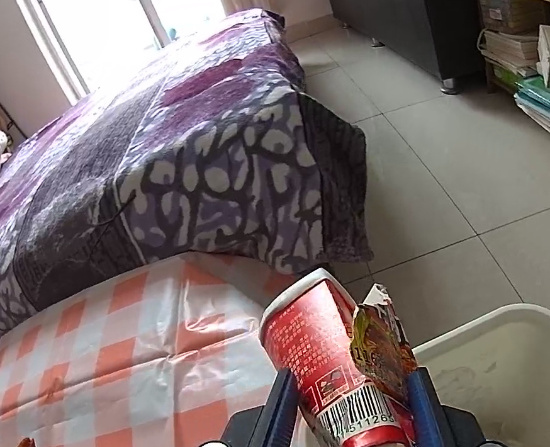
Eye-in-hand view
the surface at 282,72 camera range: 65 cm
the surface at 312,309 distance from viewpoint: 13 cm
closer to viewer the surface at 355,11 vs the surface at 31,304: the surface at 31,304
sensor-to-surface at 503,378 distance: 30 cm
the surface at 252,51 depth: 79 cm
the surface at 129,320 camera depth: 44 cm
